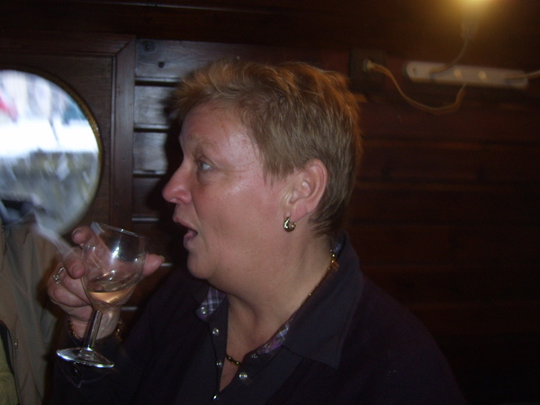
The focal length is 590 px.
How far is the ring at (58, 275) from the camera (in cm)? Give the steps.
Opposite edges: (61, 266), (56, 284)
True span ≈ 2.0 cm
Span in pixels = √((61 − 56)² + (284 − 266)²) = 19 px
Depth = focal length × true span / span in pixels = 590 × 2.0 / 19 = 62.1 cm
